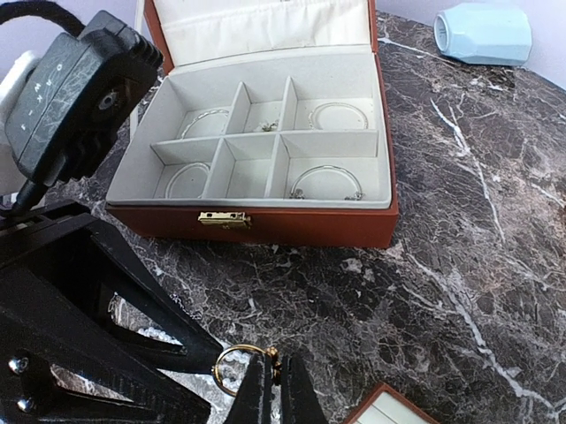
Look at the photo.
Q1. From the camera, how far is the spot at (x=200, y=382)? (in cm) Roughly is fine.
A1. ~20 cm.

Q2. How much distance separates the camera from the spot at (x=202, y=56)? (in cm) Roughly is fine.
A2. ~30 cm.

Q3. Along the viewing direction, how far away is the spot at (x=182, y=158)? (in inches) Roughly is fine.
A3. ~12 in.

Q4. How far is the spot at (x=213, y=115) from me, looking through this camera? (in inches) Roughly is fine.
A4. ~13 in.

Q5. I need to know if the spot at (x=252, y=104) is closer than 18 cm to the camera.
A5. No.

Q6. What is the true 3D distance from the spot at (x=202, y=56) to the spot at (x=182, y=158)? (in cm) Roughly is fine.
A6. ~12 cm.

